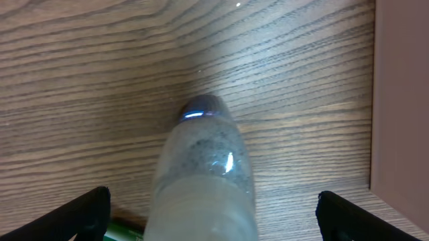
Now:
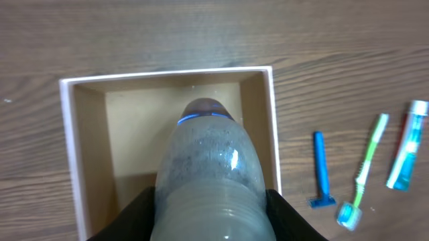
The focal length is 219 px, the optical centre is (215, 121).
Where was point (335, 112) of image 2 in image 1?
out of view
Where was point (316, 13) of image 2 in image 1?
out of view
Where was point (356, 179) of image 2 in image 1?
out of view
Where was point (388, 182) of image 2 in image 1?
out of view
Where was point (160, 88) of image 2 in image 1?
out of view
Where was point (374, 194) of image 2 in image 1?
out of view
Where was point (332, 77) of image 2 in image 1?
out of view
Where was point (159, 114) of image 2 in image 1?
out of view
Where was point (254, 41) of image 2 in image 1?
out of view
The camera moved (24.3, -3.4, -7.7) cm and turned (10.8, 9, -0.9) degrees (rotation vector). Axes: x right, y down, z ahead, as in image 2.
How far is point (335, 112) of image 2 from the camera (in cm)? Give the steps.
In image 1: out of view, so can't triangulate
Estimated depth ≈ 33.7 cm
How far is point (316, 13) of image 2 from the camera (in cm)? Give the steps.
In image 1: out of view, so can't triangulate
Estimated depth ≈ 32.6 cm
